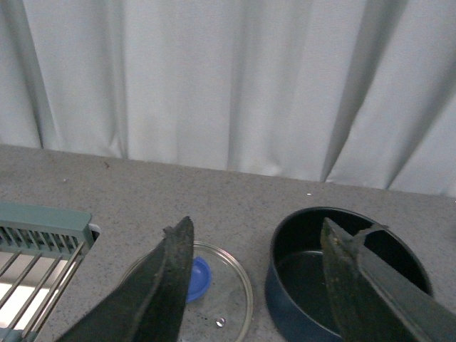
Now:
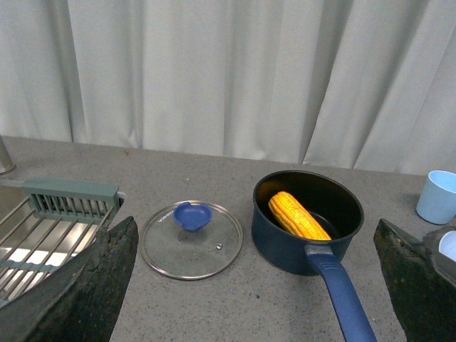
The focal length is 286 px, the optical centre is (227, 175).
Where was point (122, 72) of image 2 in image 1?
[97, 63]
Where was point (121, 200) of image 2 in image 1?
[95, 233]
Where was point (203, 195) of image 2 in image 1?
[200, 230]
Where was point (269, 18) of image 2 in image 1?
out of view
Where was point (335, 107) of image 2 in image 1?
[376, 115]
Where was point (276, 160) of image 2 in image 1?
[292, 177]
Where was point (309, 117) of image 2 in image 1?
[339, 127]
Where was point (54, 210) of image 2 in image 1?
[10, 241]
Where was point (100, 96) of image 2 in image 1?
[70, 94]
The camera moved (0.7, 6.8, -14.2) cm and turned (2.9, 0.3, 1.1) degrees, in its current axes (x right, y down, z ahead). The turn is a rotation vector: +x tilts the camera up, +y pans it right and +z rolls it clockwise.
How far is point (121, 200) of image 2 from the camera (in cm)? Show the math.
Same point in image 1: (95, 233)
Lens distortion: small
Without the rotation = (95, 233) rotated by (-2.9, -0.3, -1.1) degrees = (93, 251)
Disparity in y = 251 - 200 = 51 px
Pixels from centre = 251 - 175 = 76 px
Depth = (focal length * move down - pixels from centre * move ahead) / disparity = (286 * 6.8 - 76 * (-14.2)) / 51 = (1944.8 - (-1079.2)) / 51 = 3024 / 51 = 59.3 cm
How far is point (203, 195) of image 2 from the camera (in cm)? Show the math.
Same point in image 1: (200, 230)
Lens distortion: small
Without the rotation = (200, 230) rotated by (-2.9, -0.3, -1.1) degrees = (199, 246)
Disparity in y = 246 - 195 = 51 px
Pixels from centre = 246 - 175 = 71 px
Depth = (focal length * move down - pixels from centre * move ahead) / disparity = (286 * 6.8 - 71 * (-14.2)) / 51 = (1944.8 - (-1008.2)) / 51 = 2953 / 51 = 57.9 cm
